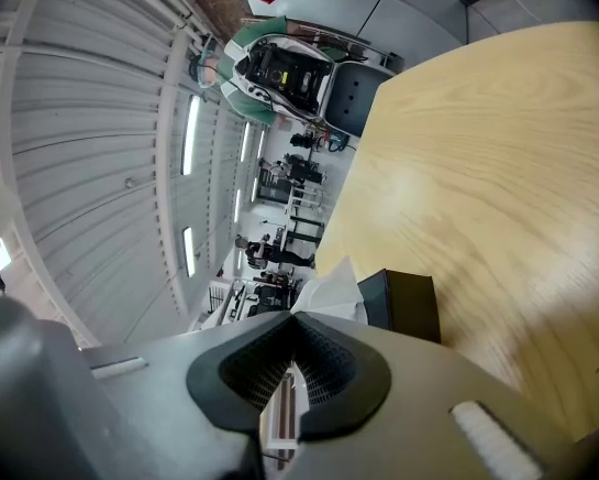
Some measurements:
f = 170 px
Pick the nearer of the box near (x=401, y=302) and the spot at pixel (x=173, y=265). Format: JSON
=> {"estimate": "box near (x=401, y=302)"}
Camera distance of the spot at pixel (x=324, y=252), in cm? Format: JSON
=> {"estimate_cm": 55.1}
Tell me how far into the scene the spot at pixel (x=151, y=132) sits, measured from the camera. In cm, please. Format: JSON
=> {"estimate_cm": 148.3}
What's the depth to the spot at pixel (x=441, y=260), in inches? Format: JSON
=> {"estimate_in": 6.1}
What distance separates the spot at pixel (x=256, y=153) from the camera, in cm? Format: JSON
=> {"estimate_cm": 446.0}
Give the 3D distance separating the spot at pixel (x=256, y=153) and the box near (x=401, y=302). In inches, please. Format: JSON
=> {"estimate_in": 205.6}
